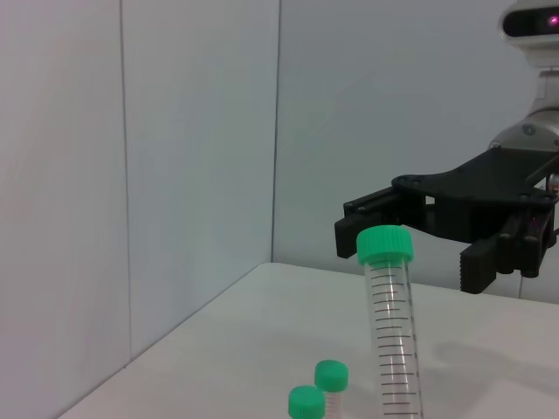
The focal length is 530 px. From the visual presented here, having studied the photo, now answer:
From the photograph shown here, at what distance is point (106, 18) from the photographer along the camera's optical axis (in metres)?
0.468

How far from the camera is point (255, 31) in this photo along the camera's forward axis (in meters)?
0.770

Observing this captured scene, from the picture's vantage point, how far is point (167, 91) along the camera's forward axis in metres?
0.568

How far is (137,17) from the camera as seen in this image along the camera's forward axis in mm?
509

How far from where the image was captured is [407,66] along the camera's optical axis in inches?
31.78

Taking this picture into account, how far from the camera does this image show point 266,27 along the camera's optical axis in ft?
2.646

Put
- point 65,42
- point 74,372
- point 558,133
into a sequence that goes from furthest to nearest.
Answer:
point 74,372 > point 65,42 > point 558,133

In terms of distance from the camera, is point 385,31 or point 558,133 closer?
point 558,133

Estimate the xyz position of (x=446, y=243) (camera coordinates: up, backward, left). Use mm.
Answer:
(-49, -838, -271)

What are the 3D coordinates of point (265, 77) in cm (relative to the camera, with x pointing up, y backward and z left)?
(20.7, -82.0, 1.3)

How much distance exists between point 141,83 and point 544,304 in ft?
2.079

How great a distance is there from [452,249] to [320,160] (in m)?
0.250

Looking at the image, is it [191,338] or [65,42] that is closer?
[65,42]

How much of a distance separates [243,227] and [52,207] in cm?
39.3

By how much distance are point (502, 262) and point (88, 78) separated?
14.15 inches

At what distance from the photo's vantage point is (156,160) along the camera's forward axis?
1.853 ft

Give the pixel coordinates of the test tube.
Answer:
(392,335)

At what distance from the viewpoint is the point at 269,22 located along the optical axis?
812mm
